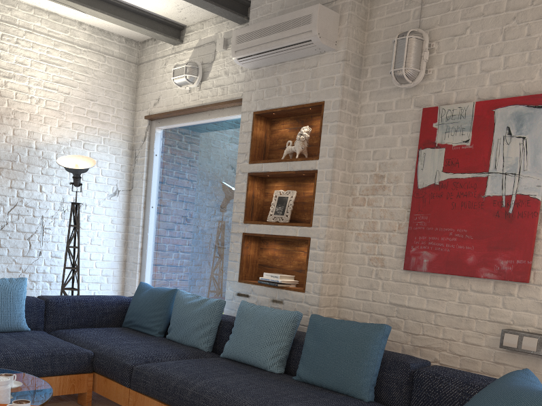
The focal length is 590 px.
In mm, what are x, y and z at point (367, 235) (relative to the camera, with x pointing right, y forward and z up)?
(620, 3861, -210)

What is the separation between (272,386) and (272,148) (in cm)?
205

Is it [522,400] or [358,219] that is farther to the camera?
[358,219]

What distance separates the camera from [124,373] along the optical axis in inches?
137

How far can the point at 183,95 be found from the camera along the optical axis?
550 centimetres

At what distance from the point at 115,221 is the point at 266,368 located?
298 centimetres

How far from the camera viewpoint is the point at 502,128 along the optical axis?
130 inches

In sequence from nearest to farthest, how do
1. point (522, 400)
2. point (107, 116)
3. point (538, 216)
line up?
point (522, 400)
point (538, 216)
point (107, 116)

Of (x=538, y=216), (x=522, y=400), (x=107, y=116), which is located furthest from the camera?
(x=107, y=116)

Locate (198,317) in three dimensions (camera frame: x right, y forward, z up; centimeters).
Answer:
(-51, 408, -80)

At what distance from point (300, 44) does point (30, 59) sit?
2628 millimetres

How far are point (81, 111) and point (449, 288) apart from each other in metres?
3.82

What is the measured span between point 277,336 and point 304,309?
0.46 meters

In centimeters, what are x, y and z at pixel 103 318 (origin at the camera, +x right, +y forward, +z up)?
(-135, 465, -92)

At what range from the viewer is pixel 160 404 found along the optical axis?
126 inches

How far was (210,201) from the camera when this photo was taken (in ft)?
17.1

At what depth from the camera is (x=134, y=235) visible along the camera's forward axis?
5.88m

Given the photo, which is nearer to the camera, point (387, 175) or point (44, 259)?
point (387, 175)

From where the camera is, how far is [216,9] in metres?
4.75

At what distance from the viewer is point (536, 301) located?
3047 mm

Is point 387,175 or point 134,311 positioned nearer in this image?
point 387,175

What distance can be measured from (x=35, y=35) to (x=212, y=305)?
9.79 feet

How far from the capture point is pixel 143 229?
5838mm
